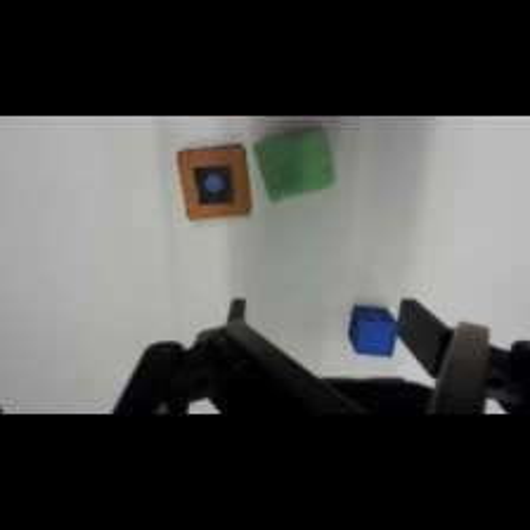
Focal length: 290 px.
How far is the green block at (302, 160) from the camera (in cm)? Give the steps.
Physical span ≈ 9.6 cm
Edge pixels: (261, 171), (330, 153)
Span in pixels = √((330 − 261)² + (171 − 153)²) = 71 px
Depth = focal length × physical span ÷ span in pixels = 290 × 9.6 ÷ 71 = 39.2 cm
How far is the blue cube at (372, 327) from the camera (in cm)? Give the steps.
Physical span ≈ 7.7 cm
Edge pixels: (372, 306), (372, 356)
Span in pixels = 356 − 306 = 50 px
Depth = focal length × physical span ÷ span in pixels = 290 × 7.7 ÷ 50 = 44.7 cm
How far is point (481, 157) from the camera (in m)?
0.41
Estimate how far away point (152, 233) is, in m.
0.44
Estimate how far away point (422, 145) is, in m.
0.40
